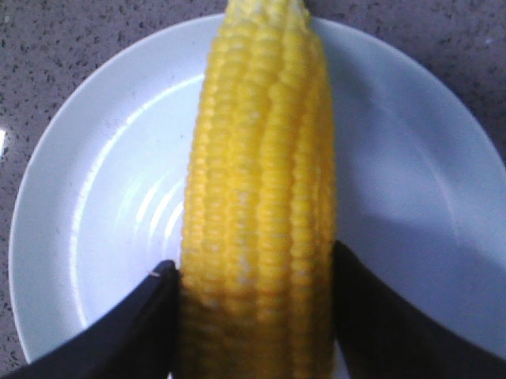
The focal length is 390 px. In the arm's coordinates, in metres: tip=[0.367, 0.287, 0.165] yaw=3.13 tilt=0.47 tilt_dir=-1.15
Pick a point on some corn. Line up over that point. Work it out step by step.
Corn: pixel (258, 223)
Where the gripper would land: (260, 287)
Error right in the image ~ 0.004 m
Error up in the image ~ 0.020 m
Image right, in the arm's axes = (cos(yaw), sin(yaw)) = (cos(3.13), sin(3.13)) = (-1.000, 0.012)
Image up, in the arm's axes = (-sin(yaw), cos(yaw)) = (-0.012, -1.000)
Move = error right * image right + error up * image up = 0.004 * (-1.000, 0.012) + 0.020 * (-0.012, -1.000) = (-0.004, -0.020) m
New position = tip + move = (0.367, 0.287) + (-0.004, -0.020) = (0.363, 0.267) m
Length of the move = sqrt((-0.004)**2 + (-0.020)**2) = 0.02040 m
Lined up before the move (within 0.02 m)? 0.02040 >= 0.02, so no
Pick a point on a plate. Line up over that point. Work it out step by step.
Plate: pixel (421, 170)
Where the gripper would land: (260, 287)
Error right in the image ~ 0.052 m
Error up in the image ~ 0.036 m
Image right, in the arm's axes = (cos(yaw), sin(yaw)) = (cos(3.13), sin(3.13)) = (-1.000, 0.012)
Image up, in the arm's axes = (-sin(yaw), cos(yaw)) = (-0.012, -1.000)
Move = error right * image right + error up * image up = 0.052 * (-1.000, 0.012) + 0.036 * (-0.012, -1.000) = (-0.052, -0.035) m
New position = tip + move = (0.367, 0.287) + (-0.052, -0.035) = (0.315, 0.252) m
Length of the move = sqrt((-0.052)**2 + (-0.035)**2) = 0.063 m
Lined up before the move (within 0.02 m)? 0.063 >= 0.02, so no
